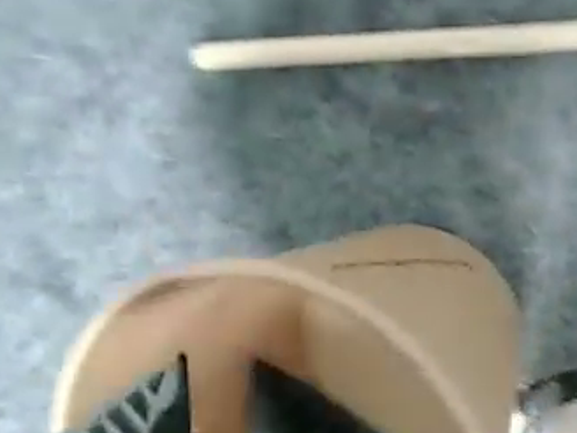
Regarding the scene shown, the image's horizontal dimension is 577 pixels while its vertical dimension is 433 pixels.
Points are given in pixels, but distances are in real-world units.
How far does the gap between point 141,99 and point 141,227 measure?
0.030 metres

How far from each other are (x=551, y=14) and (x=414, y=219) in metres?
0.051

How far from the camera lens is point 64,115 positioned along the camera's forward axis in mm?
184

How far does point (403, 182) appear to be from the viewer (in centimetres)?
18.2

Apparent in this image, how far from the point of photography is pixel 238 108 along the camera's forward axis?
181 millimetres

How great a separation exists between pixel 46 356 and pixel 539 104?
13.4cm

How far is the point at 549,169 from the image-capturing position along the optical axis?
0.178 metres

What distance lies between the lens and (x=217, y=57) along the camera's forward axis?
0.581ft

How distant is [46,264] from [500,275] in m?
0.109

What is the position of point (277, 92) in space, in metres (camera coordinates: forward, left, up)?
(0.180, 0.003, 0.027)

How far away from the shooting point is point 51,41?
0.593ft

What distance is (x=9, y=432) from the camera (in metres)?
0.210

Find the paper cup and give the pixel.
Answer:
(407,322)

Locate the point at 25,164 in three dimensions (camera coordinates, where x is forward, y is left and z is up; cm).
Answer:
(18.9, 6.2, 1.2)

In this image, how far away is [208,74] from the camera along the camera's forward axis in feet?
0.590
